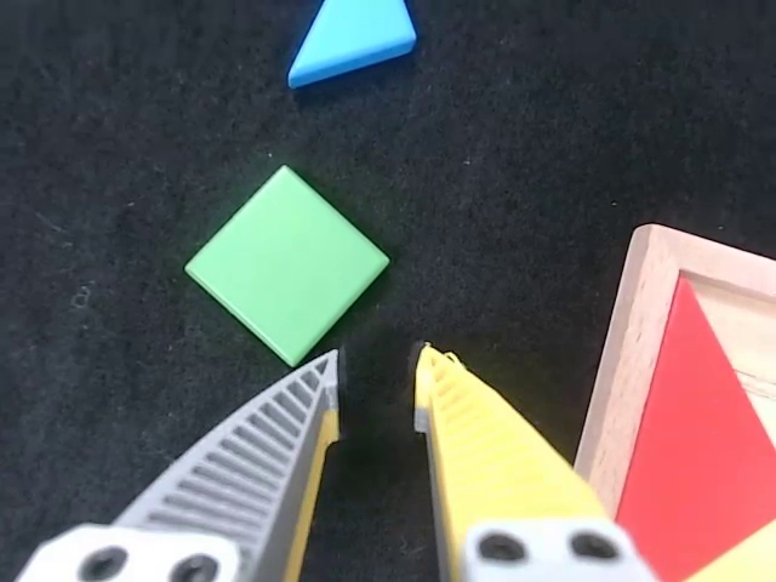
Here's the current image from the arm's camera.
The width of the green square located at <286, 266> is 3.4 cm.
